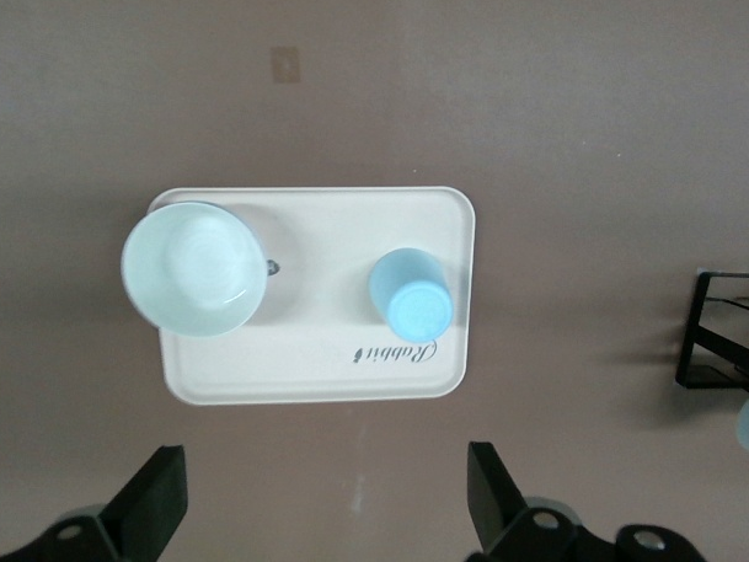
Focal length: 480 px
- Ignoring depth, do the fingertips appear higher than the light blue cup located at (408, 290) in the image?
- No.
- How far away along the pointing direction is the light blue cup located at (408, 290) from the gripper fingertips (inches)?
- I'd say 9.0 in.
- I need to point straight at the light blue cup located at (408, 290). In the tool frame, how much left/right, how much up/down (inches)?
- It's 2.0 in right and 1.1 in up.
